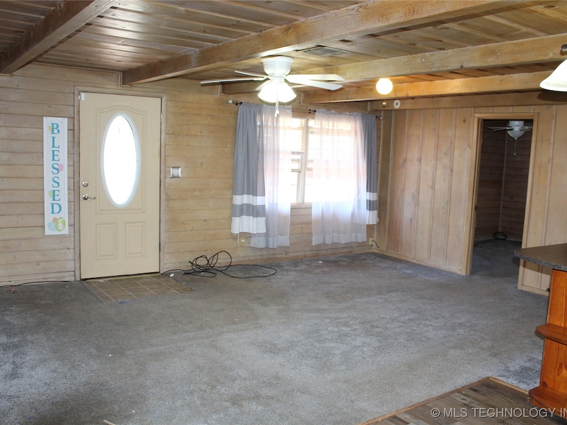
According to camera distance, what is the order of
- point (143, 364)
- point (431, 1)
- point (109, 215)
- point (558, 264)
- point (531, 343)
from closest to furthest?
point (431, 1), point (558, 264), point (143, 364), point (531, 343), point (109, 215)

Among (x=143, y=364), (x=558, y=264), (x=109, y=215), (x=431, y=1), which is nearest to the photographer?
(x=431, y=1)

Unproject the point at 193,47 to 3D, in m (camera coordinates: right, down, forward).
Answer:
(-0.70, -1.28, 4.01)

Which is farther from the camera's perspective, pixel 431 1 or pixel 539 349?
pixel 539 349

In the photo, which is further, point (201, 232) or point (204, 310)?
point (201, 232)

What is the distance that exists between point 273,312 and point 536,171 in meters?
3.54

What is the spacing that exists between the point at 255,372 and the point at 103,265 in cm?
293

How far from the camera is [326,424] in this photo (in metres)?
2.92

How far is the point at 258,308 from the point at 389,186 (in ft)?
12.1

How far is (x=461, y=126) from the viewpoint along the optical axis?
6763 millimetres

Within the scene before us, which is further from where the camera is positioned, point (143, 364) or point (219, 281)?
point (219, 281)

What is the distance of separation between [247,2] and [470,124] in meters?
4.71

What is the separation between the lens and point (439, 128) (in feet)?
23.1

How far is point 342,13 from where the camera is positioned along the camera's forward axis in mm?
2758

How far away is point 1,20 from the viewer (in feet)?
11.2

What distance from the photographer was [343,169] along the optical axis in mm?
7406

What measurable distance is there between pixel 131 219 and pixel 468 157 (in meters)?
4.29

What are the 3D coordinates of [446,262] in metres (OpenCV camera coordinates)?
(2.22, 0.68, 6.98)

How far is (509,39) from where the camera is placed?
3.50 m

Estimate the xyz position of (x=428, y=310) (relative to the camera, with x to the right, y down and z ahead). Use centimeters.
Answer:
(146, 98, 514)

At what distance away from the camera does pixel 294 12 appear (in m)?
2.87

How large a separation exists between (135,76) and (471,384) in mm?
4218

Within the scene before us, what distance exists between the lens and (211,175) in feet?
21.0
